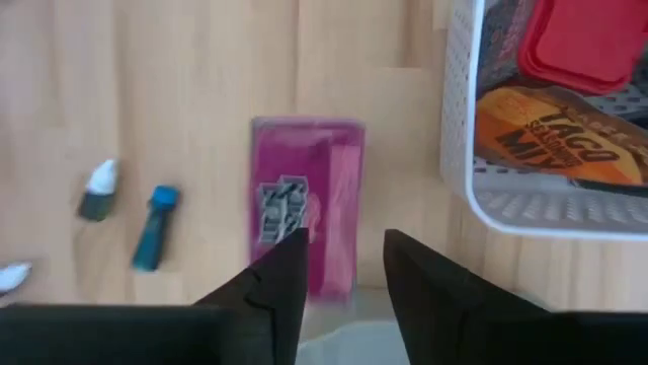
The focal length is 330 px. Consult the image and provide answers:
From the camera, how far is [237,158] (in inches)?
9.67

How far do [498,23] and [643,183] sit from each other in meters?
0.10

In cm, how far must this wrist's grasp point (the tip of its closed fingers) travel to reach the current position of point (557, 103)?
10.9

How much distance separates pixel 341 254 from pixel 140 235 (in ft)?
0.66

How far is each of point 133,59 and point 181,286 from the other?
7.03 inches

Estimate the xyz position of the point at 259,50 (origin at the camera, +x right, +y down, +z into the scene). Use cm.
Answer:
(-4.4, -9.6, 23.5)

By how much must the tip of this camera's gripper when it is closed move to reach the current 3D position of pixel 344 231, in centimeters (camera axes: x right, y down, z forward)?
(-0.2, 0.0, 1.7)

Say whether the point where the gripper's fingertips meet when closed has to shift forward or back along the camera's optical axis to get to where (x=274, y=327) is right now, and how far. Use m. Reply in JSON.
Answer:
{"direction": "back", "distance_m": 0.047}

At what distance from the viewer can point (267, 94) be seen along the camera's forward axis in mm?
238

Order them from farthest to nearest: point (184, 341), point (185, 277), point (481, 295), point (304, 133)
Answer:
1. point (185, 277)
2. point (304, 133)
3. point (481, 295)
4. point (184, 341)

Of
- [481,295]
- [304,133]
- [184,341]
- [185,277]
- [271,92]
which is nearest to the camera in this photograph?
[184,341]

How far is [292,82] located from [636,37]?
0.599 feet

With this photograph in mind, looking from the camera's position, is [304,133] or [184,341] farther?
[304,133]

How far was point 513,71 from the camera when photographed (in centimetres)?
15.0

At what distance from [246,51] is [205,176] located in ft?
0.32

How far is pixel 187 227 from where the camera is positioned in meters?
0.26

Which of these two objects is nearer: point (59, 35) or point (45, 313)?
point (45, 313)

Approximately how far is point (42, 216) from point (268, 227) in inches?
9.88

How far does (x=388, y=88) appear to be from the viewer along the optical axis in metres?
0.23

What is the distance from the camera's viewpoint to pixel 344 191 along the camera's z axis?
0.406ft

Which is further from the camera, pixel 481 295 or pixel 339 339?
pixel 339 339

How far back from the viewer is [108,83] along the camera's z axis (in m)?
0.25

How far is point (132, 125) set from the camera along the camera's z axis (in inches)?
9.85

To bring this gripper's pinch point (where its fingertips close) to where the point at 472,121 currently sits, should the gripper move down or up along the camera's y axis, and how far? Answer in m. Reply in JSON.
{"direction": "up", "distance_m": 0.047}

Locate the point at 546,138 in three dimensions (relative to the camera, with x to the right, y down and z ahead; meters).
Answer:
(0.112, -0.023, 0.161)

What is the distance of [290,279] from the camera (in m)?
0.07

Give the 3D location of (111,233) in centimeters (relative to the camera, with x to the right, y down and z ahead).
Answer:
(-16.8, 3.9, 26.2)
